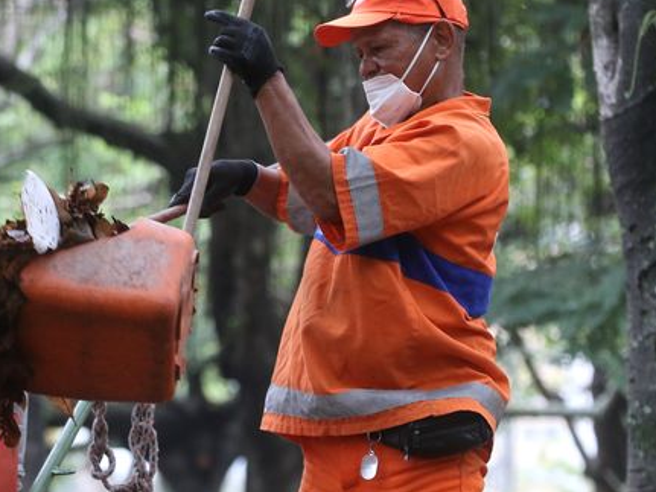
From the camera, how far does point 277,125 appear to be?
9.91 m

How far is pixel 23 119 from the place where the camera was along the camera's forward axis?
40650 mm

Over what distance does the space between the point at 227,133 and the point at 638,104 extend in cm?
1357

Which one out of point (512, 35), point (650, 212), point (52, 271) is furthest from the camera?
point (512, 35)

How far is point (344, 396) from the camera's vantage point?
33.9 ft

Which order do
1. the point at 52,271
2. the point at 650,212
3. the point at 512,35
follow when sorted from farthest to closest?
1. the point at 512,35
2. the point at 650,212
3. the point at 52,271

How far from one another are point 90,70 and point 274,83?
53.1 ft

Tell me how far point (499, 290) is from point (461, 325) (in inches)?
587

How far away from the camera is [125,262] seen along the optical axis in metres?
9.76

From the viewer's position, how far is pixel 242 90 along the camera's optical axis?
80.0 feet

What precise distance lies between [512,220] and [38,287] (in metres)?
19.3

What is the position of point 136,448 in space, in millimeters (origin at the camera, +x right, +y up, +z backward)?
(-457, -482, -11264)

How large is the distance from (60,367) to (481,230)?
1180mm

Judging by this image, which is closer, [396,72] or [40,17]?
[396,72]

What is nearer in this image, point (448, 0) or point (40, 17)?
point (448, 0)

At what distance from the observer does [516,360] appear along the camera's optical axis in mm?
47752

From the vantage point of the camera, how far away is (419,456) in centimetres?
1020

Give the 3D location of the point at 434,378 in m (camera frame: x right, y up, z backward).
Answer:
(0.23, -0.29, -10.34)

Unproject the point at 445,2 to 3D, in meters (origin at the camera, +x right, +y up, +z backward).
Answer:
(0.27, 0.55, -10.78)

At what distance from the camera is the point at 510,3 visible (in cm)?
2244

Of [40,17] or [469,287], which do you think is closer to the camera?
[469,287]

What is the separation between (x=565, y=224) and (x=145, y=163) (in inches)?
386

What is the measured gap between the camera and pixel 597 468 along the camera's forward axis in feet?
106
